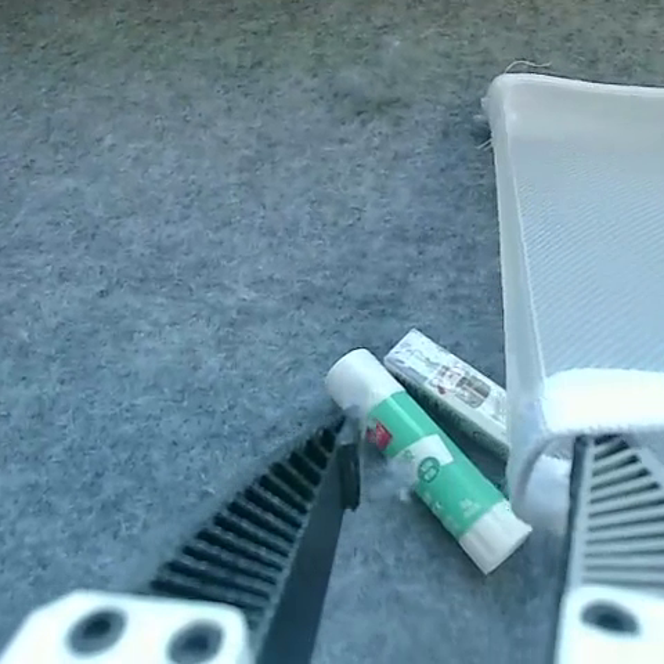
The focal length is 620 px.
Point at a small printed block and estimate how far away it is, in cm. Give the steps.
Position in the image: (448, 389)
Opposite edges: (440, 414), (472, 368)
Size in pixels = sqrt((472 - 440)**2 + (414 - 368)**2) = 56 px
True size ~ 2.1 cm
Depth = focal length * true size / size in pixels = 620 * 2.1 / 56 = 23.2 cm
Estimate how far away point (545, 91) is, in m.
0.299
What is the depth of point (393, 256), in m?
0.277
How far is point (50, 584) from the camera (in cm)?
20.7
